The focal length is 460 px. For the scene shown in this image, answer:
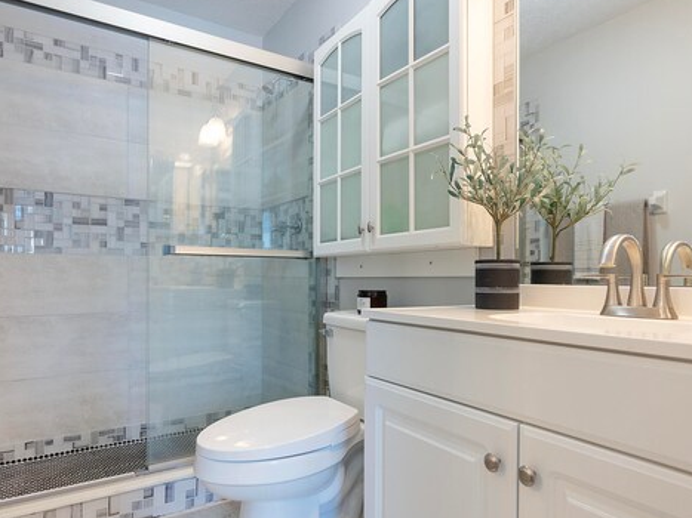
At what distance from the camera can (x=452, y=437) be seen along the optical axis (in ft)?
2.97

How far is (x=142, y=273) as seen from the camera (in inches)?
98.1

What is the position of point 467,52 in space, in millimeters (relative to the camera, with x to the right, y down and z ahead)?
(370, -621, 1393)

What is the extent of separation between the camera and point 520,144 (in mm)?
1357

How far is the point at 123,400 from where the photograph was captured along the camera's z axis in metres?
2.43

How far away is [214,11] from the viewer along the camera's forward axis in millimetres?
2755

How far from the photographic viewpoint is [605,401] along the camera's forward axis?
644 mm

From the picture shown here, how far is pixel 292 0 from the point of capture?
2626 mm

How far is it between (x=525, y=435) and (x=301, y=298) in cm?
162

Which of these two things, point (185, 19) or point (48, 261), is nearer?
point (48, 261)

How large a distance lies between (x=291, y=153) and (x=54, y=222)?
1209mm

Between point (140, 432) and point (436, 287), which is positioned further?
point (140, 432)

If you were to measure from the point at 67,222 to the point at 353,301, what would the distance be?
1489mm

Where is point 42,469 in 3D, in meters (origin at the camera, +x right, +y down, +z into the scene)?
(-1.33, 0.93, 2.06)

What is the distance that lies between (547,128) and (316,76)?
48.4 inches

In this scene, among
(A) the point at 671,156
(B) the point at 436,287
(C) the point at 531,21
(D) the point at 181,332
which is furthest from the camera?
(D) the point at 181,332

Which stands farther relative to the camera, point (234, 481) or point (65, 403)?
point (65, 403)

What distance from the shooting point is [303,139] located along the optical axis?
7.61ft

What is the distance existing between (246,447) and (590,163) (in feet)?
3.97

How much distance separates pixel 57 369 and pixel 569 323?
93.6 inches

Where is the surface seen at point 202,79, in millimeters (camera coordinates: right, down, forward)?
(-637, -802, 2147)

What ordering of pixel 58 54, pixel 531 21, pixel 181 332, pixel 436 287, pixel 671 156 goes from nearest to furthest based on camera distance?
1. pixel 671 156
2. pixel 531 21
3. pixel 436 287
4. pixel 181 332
5. pixel 58 54

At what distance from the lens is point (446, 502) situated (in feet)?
2.96
